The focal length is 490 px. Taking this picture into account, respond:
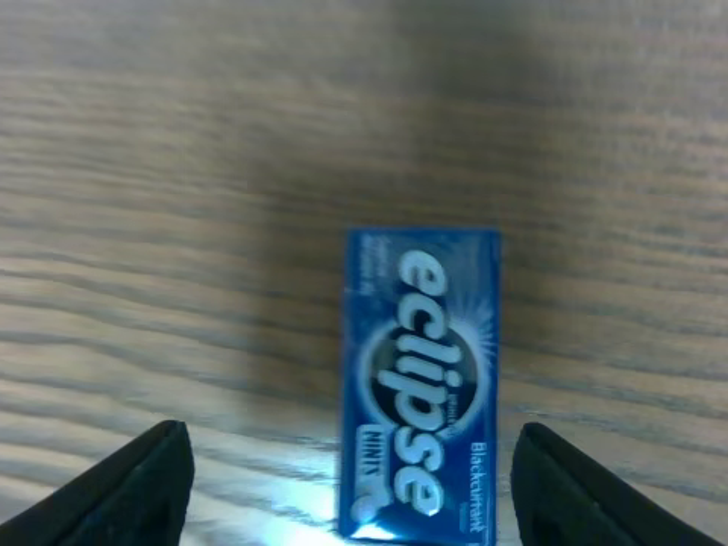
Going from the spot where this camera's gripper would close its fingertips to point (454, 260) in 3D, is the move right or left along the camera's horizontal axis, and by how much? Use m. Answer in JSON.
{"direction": "right", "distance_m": 0.026}

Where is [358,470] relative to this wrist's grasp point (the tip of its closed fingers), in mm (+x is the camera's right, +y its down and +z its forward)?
(3, 13, 22)

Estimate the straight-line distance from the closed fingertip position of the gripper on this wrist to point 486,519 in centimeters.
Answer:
4.4

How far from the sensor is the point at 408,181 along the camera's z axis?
0.472 feet

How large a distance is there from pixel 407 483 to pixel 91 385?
0.332ft

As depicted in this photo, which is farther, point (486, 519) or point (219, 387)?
point (219, 387)

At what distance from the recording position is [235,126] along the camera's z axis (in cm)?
15.0

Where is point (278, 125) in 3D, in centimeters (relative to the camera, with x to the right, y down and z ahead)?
(-2.6, -4.5, 14.9)

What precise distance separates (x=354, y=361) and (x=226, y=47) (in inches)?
4.15

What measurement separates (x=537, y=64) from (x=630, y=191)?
0.147 ft

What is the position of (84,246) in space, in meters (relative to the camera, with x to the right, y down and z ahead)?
(-0.088, -0.008, 0.152)

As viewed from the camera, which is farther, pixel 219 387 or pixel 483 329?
pixel 219 387

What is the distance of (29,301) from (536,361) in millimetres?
156

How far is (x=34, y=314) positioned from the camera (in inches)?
5.98

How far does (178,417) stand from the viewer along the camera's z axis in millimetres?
146

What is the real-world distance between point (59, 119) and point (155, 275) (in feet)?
0.20

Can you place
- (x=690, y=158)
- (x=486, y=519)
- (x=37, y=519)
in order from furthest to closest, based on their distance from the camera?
(x=690, y=158) > (x=486, y=519) > (x=37, y=519)

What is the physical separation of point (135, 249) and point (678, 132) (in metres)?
0.16

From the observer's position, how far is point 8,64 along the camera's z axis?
15.8 centimetres

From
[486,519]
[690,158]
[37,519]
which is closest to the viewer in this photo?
[37,519]

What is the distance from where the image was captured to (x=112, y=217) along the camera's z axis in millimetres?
152

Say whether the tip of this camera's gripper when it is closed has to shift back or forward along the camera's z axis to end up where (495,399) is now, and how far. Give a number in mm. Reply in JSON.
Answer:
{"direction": "forward", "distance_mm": 22}

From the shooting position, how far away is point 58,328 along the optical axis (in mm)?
151

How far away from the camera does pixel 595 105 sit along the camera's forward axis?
141mm

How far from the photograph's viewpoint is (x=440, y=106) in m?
0.14

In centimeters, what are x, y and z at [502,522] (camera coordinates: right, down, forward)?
(3.8, 6.9, 13.6)

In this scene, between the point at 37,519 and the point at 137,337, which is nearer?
the point at 37,519
